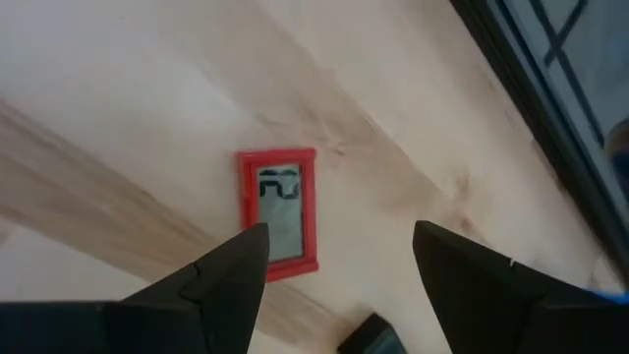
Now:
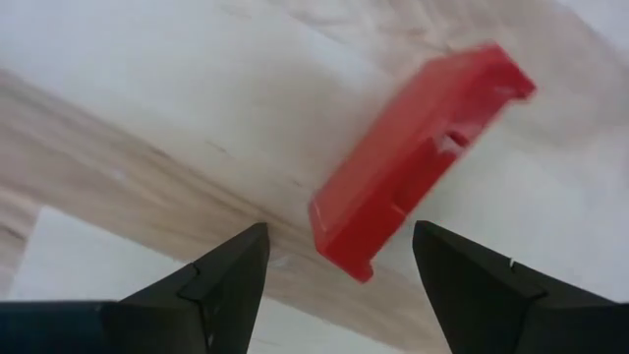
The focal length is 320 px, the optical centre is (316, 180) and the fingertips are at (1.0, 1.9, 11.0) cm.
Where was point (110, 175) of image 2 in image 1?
[98, 207]
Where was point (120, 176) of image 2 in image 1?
[107, 208]
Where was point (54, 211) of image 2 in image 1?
[29, 231]
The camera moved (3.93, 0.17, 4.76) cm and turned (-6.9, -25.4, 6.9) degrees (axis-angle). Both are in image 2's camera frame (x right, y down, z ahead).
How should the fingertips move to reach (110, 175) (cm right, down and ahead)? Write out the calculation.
Same point in image 1: (98, 207)
Lens distortion: small
Corrected for the turn = (98, 207) rotated by (6.9, 25.4, -6.9) degrees = (268, 181)
Disparity in x = 268 − 110 = 158 px
Pixels from centre = 268 − 316 = -48 px
Depth = (focal length × move right − pixels from centre × move ahead) / disparity = (320 × 3.93 − (-48) × 4.76) / 158 = (1257.6 − (-228.48)) / 158 = 1486.08 / 158 = 9.4 cm
Right of the camera = (x − centre x) × depth / focal length = (110 − 316) × 9.4 / 320 = -6.1 cm
Down from the camera = (y − centre y) × depth / focal length = (175 − 180) × 9.4 / 320 = -0.1 cm
From the fingertips = (right, down, depth) − fingertips = (-6.1, -0.1, 9.4) − (1.0, 1.9, 11.0) = (-7.1, -2.0, -1.6) cm
If I closed now, would that point be between the fingertips? no
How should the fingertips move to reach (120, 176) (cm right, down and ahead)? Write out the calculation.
Same point in image 1: (107, 208)
Lens distortion: small
Corrected for the turn = (107, 208) rotated by (6.9, 25.4, -6.9) degrees = (275, 181)
Disparity in x = 275 − 120 = 155 px
Pixels from centre = 275 − 316 = -41 px
Depth = (focal length × move right − pixels from centre × move ahead) / disparity = (320 × 3.93 − (-41) × 4.76) / 155 = (1257.6 − (-195.16)) / 155 = 1452.76 / 155 = 9.4 cm
Right of the camera = (x − centre x) × depth / focal length = (120 − 316) × 9.4 / 320 = -5.8 cm
Down from the camera = (y − centre y) × depth / focal length = (176 − 180) × 9.4 / 320 = -0.1 cm
From the fingertips = (right, down, depth) − fingertips = (-5.8, -0.1, 9.4) − (1.0, 1.9, 11.0) = (-6.8, -2.0, -1.6) cm
If I closed now, would that point be between the fingertips? no
